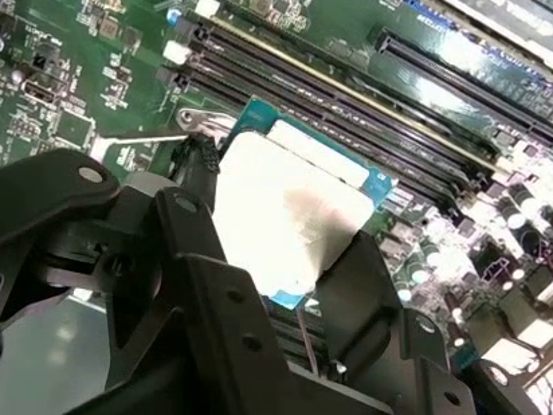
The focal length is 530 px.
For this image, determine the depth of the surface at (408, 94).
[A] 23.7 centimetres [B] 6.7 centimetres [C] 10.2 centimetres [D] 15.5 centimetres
A
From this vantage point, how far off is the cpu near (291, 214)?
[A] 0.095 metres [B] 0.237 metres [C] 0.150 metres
C
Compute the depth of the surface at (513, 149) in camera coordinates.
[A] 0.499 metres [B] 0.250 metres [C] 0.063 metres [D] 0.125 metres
B
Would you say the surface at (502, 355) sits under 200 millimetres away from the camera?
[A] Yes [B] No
B
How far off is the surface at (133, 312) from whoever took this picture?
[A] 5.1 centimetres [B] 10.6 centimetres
B
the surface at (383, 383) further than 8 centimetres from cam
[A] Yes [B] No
A
